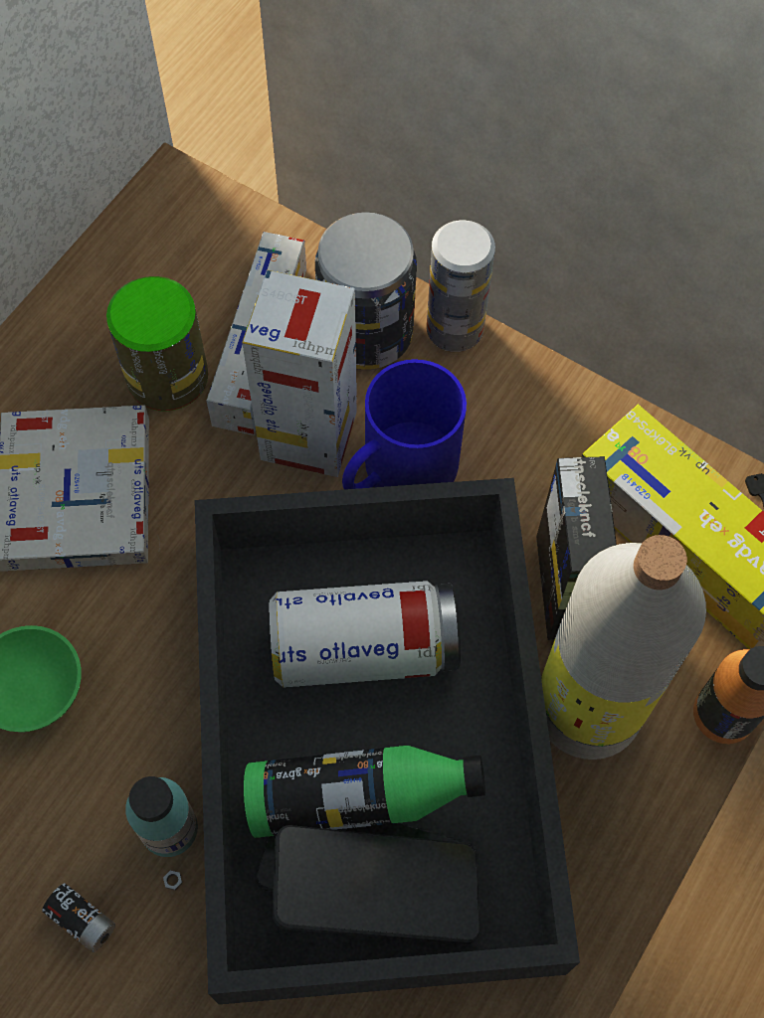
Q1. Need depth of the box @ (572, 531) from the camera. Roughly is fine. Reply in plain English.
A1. In this image, the depth of the box @ (572, 531) is roughly 103 cm.

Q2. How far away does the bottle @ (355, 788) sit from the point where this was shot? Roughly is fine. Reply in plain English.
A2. Relative to the camera, the bottle @ (355, 788) sits at a depth of 102 cm.

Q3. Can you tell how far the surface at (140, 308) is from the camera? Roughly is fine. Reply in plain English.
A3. The distance from the camera to the surface at (140, 308) comes out to 115 cm.

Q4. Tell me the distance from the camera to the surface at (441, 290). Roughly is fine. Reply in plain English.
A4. The distance from the camera to the surface at (441, 290) comes out to 118 cm.

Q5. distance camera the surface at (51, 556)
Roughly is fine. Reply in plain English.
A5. The distance from the camera to the surface at (51, 556) is 115 cm.

